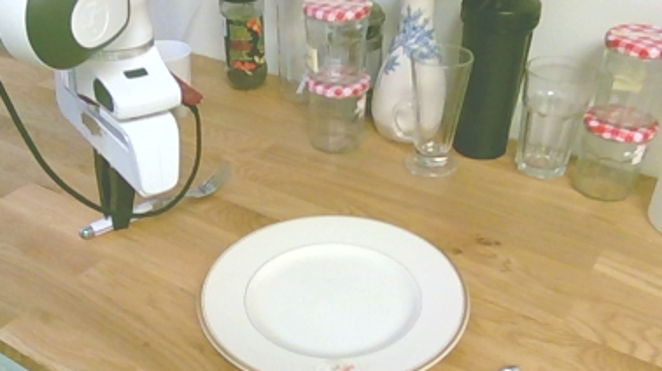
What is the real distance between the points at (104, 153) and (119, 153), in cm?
4.0
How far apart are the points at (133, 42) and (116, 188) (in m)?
0.163
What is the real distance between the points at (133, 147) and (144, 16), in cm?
11.7
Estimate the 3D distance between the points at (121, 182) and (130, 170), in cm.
7.3
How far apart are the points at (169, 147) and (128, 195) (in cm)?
12.6
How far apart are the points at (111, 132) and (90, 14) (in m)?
0.155
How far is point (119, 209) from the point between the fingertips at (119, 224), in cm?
3.5
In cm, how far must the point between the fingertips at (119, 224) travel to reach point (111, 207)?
3.5
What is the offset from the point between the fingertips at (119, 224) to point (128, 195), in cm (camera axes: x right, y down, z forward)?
2.0, -2.9, -3.7
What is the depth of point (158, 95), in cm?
61.0
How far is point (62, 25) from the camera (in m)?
0.502
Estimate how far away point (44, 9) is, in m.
0.491
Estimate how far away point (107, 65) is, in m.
0.610
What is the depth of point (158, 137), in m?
0.622
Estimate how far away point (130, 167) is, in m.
0.646
